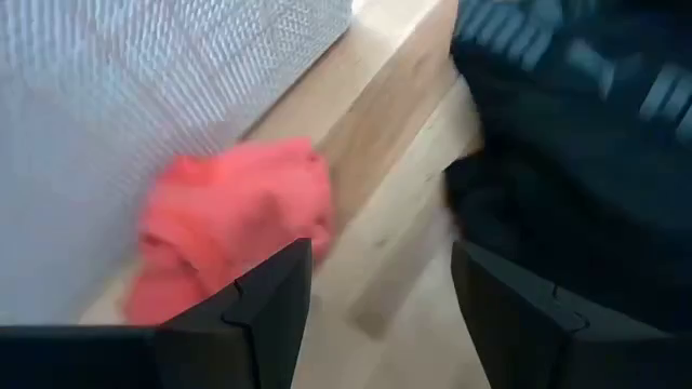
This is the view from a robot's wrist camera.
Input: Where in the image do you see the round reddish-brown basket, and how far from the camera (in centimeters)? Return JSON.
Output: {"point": null, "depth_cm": null}
Input: How much left-right adjustment before the fingers are lined up with the red-pink cloth at (x=234, y=233)? Answer in centimeters. A rough figure will do. Return JSON. Positive means right.
Output: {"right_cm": -6}
